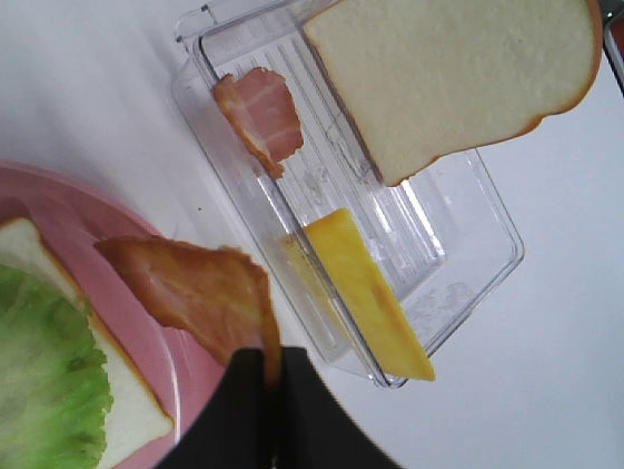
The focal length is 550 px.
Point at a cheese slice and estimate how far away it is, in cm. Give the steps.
Location: (368, 295)
Edges: (324, 217), (412, 377)
Size in the image = √((412 - 324)² + (377 - 217)²) = 183 px
True size ≈ 7.9 cm
Distance = focal length × true size / size in the image = 550 × 7.9 / 183 = 23.7 cm
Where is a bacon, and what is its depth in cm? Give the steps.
Location: (257, 105)
Edges: (242, 78), (291, 154)
Size in the image = √((291 - 242)² + (154 - 78)²) = 90 px
True size ≈ 4.7 cm
Distance = focal length × true size / size in the image = 550 × 4.7 / 90 = 28.7 cm
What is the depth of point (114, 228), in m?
0.234
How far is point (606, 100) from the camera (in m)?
0.480
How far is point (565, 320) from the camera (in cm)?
41.5
